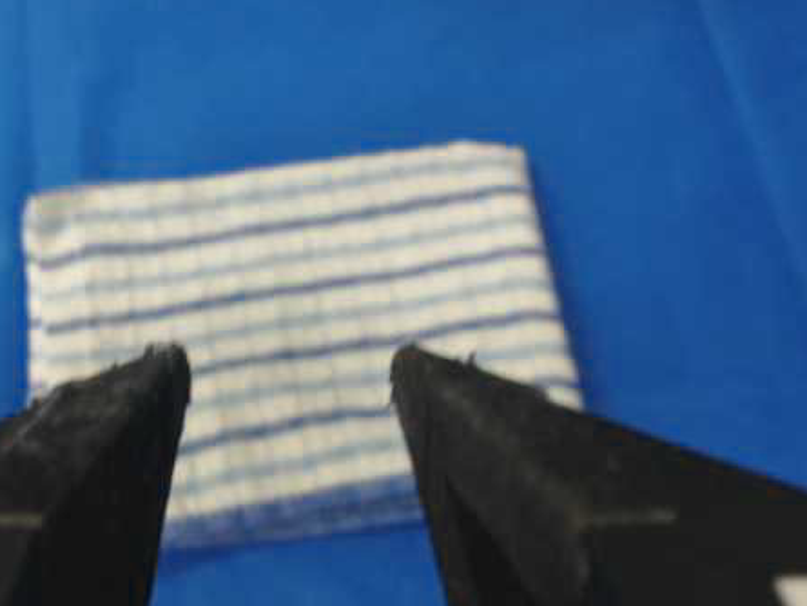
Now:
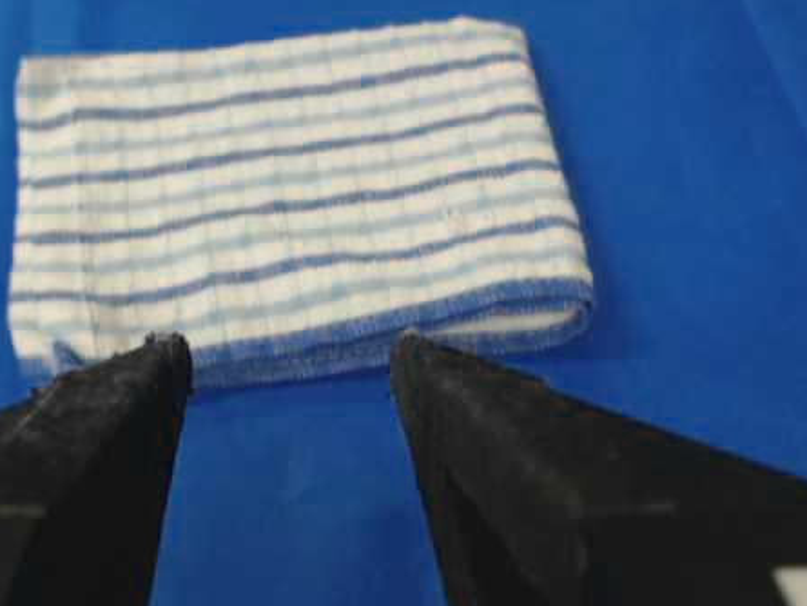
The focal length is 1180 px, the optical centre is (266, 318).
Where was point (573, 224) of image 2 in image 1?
[573, 384]
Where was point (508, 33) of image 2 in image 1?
[509, 157]
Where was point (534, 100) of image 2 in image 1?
[535, 241]
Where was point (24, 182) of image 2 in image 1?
[35, 322]
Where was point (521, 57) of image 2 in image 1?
[522, 188]
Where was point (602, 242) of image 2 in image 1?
[599, 396]
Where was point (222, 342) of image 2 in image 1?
[235, 502]
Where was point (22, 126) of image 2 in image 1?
[30, 260]
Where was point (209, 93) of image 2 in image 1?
[215, 224]
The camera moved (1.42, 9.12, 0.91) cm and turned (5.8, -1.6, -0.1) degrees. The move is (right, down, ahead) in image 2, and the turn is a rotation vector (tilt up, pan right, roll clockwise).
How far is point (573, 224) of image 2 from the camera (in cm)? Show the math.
Match in image 1: (573, 384)
Lens distortion: small
Without the rotation = (573, 384) rotated by (-5.8, 1.6, 0.1) degrees = (612, 506)
Shift in y = 506 - 224 = 282 px
Pixels from centre = 506 - 318 = 188 px
Depth = (focal length * move down - pixels from centre * move ahead) / shift = (1180 * 9.12 - 188 * 0.91) / 282 = (10761.6 - 171.08) / 282 = 10590.52 / 282 = 37.6 cm
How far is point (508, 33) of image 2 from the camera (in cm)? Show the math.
Match in image 1: (509, 157)
Lens distortion: small
Without the rotation = (509, 157) rotated by (-5.8, 1.6, 0.1) degrees = (542, 277)
Shift in y = 277 - 33 = 244 px
Pixels from centre = 277 - 318 = -41 px
Depth = (focal length * move down - pixels from centre * move ahead) / shift = (1180 * 9.12 - (-41) * 0.91) / 244 = (10761.6 - (-37.31)) / 244 = 10798.91 / 244 = 44.3 cm
